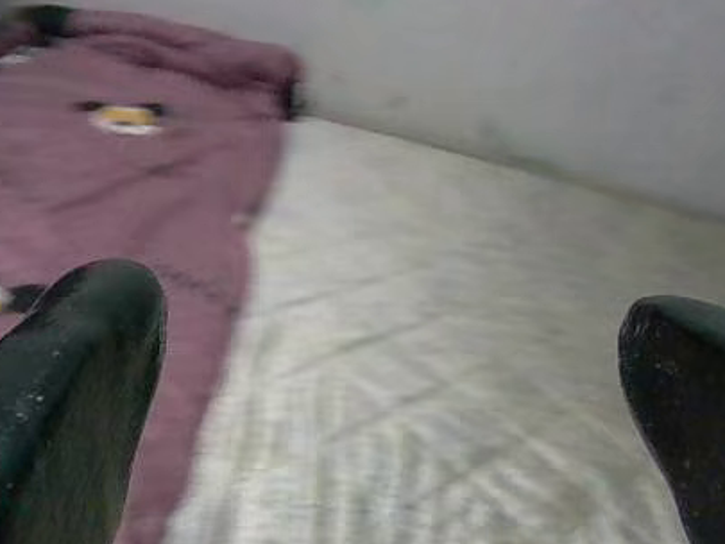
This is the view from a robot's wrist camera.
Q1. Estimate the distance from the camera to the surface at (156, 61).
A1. 47.4 inches

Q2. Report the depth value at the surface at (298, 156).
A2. 45.7 inches

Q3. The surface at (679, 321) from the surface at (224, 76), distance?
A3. 47.2 inches

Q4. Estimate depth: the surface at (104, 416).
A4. 3.1 inches

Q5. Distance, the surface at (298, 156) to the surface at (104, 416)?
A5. 43.5 inches

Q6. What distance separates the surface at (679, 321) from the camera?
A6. 3.5 inches

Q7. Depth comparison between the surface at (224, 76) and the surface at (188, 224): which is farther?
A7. the surface at (224, 76)

